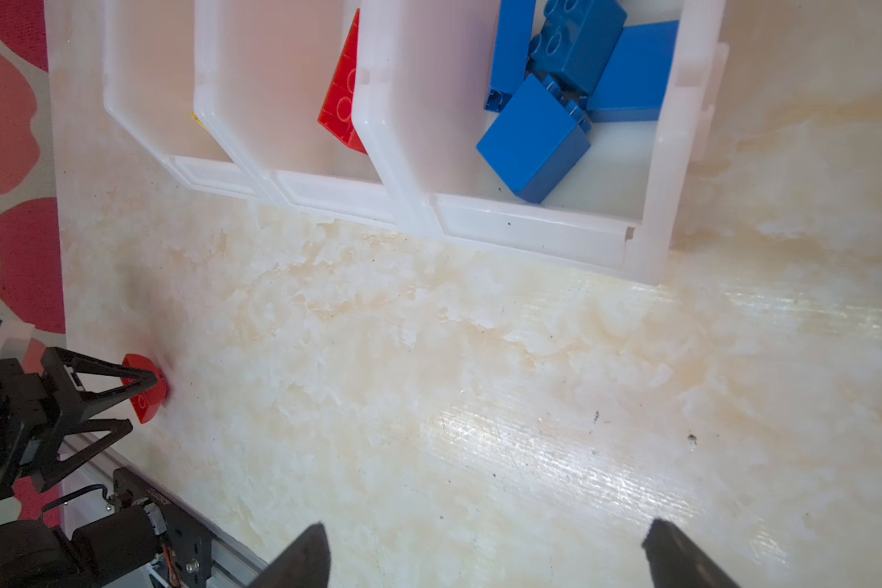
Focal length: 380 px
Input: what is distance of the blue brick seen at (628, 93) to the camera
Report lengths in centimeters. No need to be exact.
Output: Somewhere near 17 cm.
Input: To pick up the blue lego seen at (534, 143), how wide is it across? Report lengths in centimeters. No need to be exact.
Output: About 4 cm, judging by the image.
